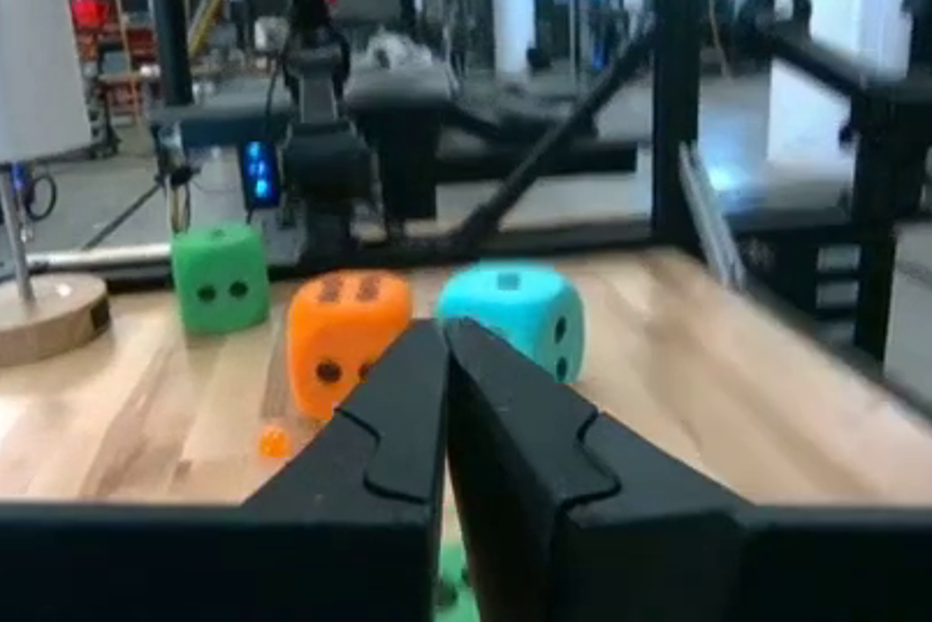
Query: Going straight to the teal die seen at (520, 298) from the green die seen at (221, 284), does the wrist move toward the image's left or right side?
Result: Right
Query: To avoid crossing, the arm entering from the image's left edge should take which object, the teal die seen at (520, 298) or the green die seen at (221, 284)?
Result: The green die
